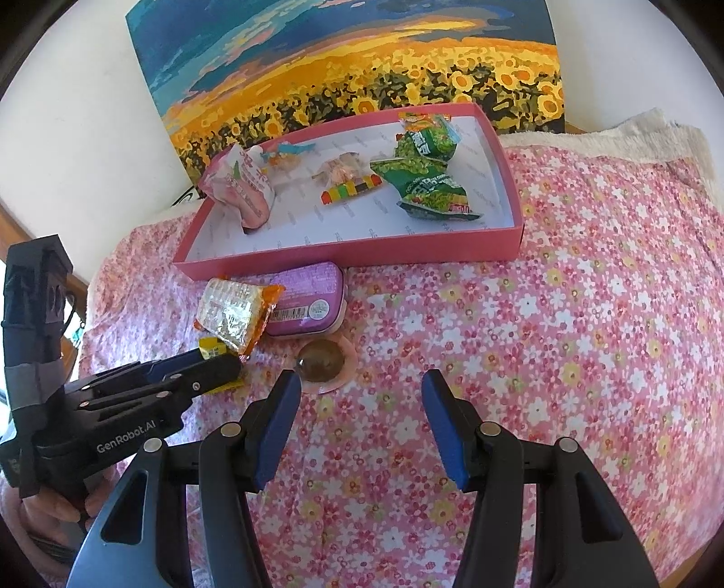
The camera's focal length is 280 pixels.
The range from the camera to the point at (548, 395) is 4 inches.
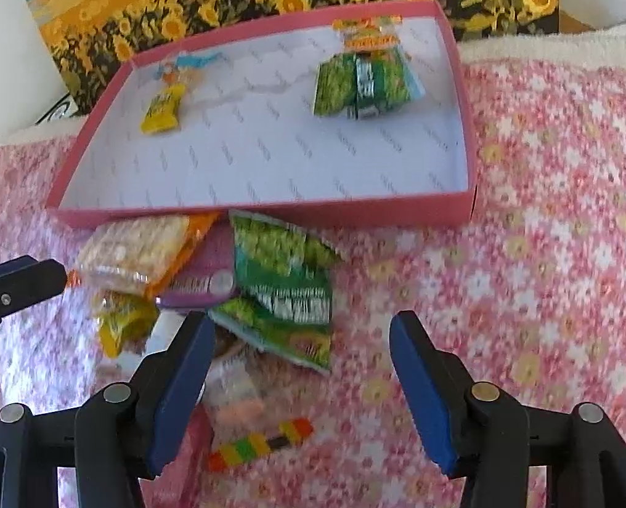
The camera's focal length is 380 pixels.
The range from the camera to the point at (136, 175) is 10 inches.
